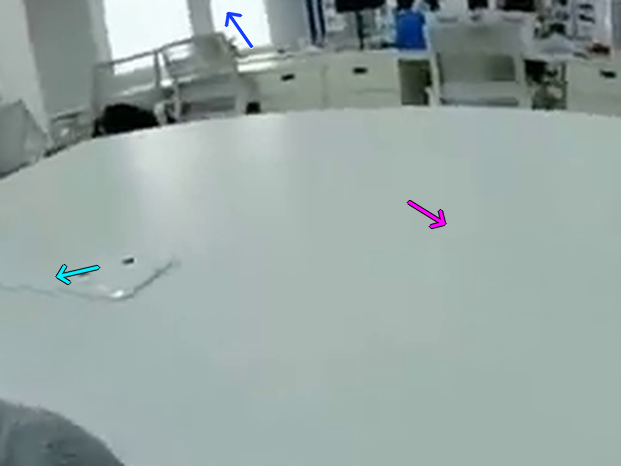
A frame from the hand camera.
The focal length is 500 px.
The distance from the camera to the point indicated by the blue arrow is 6.11 m.
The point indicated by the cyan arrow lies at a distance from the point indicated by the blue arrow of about 6.54 m.
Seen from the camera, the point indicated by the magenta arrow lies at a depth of 0.29 m.
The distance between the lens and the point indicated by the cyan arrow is 0.32 m.
